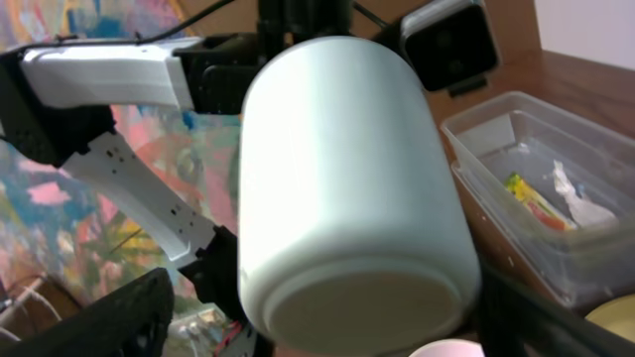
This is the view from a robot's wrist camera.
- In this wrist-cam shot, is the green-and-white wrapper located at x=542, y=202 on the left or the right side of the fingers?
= right
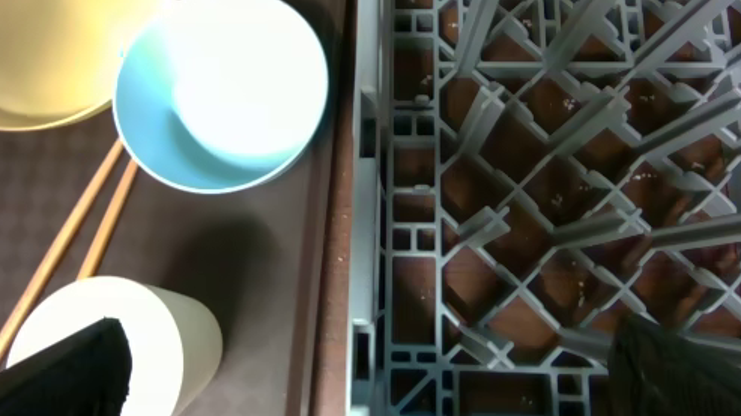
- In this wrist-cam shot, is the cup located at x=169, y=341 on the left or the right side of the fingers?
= left
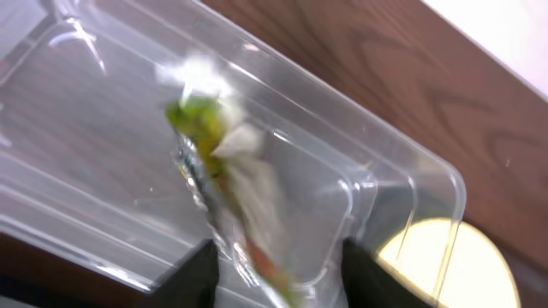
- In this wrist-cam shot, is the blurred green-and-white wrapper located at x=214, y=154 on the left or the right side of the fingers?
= left
